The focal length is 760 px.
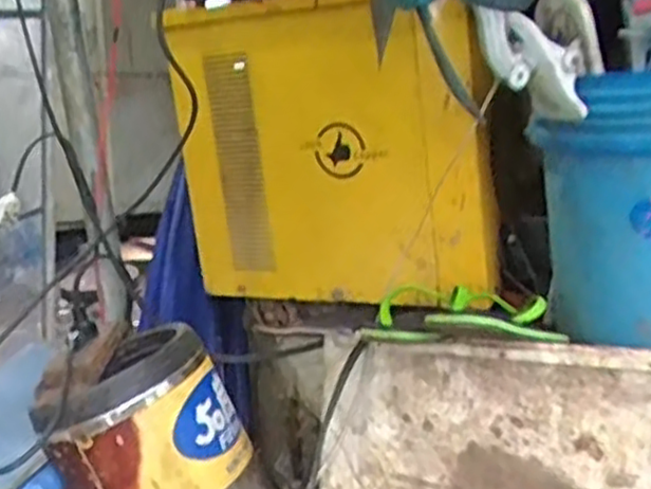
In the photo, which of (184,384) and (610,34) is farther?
(184,384)

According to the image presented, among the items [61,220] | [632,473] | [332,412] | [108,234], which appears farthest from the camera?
[61,220]

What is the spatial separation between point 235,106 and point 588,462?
719mm

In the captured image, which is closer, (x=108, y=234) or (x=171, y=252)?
(x=108, y=234)

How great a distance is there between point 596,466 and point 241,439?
466 millimetres

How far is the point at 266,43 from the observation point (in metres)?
1.12

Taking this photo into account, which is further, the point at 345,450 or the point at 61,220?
the point at 61,220

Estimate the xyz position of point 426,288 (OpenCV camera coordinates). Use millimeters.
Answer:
(145, 63, 1096)

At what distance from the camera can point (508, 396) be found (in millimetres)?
851

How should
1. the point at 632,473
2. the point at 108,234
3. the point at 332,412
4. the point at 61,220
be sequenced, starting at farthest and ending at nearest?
the point at 61,220, the point at 108,234, the point at 332,412, the point at 632,473

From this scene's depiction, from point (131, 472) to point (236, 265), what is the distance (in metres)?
0.41

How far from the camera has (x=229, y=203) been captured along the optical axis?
1.22 meters

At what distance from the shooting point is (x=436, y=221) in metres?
1.07

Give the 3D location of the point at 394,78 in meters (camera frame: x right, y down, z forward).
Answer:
(0.094, -0.225, 1.033)

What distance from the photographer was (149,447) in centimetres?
93.2

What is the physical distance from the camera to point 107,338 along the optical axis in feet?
3.81

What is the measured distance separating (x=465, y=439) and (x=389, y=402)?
4.21 inches

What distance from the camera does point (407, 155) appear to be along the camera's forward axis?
1062 millimetres

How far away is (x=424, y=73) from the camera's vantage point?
1.01 meters

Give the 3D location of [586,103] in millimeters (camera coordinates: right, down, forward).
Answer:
(288, -156, 841)

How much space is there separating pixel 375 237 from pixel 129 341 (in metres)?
0.40

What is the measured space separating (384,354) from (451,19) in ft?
1.44

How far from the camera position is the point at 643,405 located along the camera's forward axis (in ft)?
2.54
